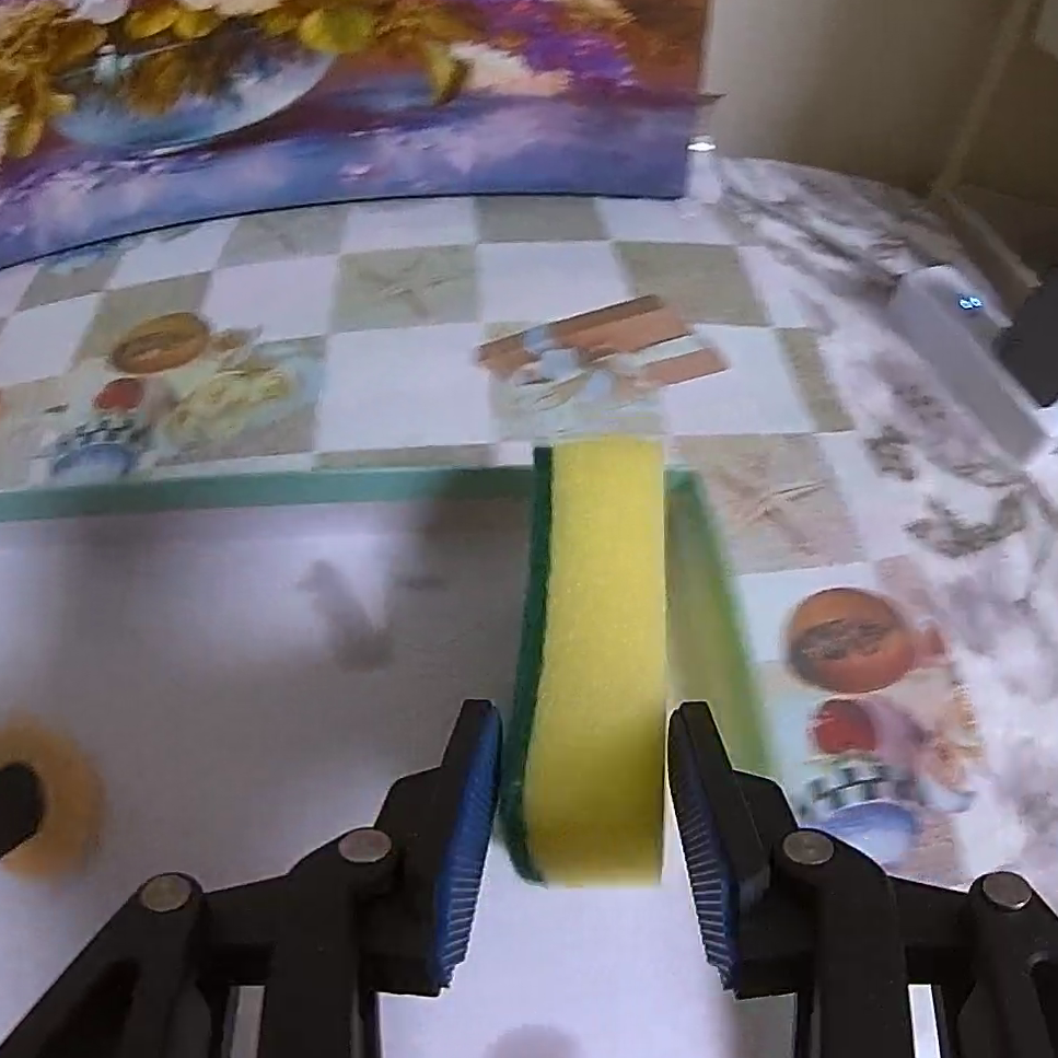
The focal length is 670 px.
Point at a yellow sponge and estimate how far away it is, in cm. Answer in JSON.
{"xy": [593, 667], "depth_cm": 12.0}
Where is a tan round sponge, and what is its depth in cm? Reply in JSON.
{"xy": [58, 850], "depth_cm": 13.4}
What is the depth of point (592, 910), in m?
0.16
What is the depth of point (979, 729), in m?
0.20
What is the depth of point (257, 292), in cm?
27.1
